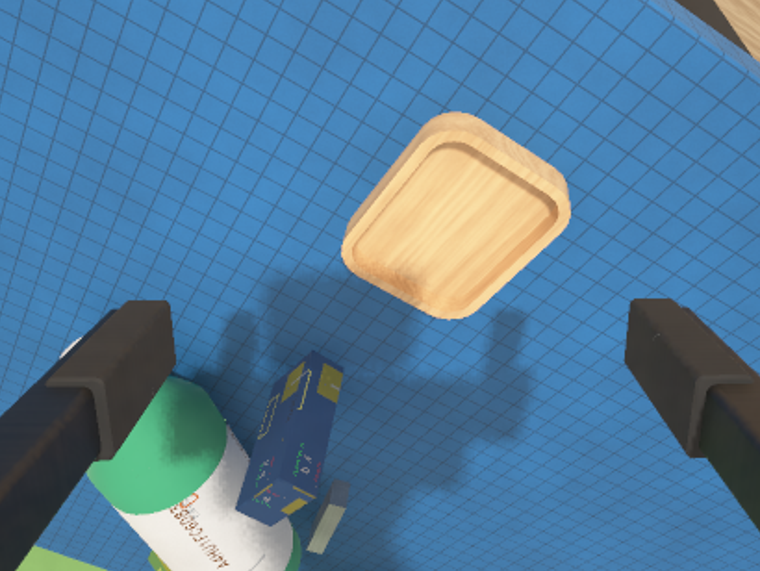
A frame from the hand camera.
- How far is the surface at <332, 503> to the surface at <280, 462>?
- approximately 126 millimeters
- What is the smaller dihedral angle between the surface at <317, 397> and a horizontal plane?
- approximately 90°
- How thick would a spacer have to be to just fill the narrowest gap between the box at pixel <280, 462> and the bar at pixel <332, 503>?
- approximately 76 millimeters
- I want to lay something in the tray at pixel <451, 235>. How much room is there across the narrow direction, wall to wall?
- approximately 57 millimeters
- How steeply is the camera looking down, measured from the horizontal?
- approximately 46°
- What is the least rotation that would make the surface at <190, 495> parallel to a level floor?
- approximately 43°
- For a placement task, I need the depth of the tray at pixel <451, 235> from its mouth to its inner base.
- approximately 9 millimeters
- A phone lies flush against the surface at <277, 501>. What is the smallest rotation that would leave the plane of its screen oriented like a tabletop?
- approximately 0°
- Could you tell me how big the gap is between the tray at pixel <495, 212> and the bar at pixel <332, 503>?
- approximately 169 millimeters
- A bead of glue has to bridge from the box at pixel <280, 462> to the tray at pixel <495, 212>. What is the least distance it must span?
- approximately 68 millimeters
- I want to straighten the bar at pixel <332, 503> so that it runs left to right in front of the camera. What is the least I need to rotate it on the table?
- approximately 73°
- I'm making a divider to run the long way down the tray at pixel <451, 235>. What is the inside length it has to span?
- approximately 75 millimeters
